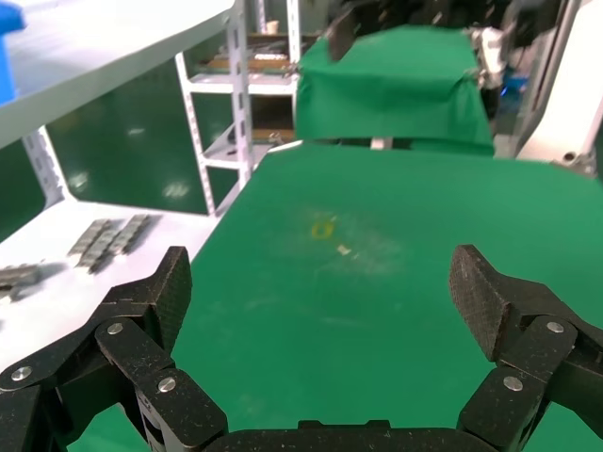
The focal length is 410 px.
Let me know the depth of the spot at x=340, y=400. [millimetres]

402 mm

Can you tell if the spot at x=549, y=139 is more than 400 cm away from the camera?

no

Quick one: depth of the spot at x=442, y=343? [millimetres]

456 mm

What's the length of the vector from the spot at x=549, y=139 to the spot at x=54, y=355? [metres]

2.218 m

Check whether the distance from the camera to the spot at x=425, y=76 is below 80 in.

yes

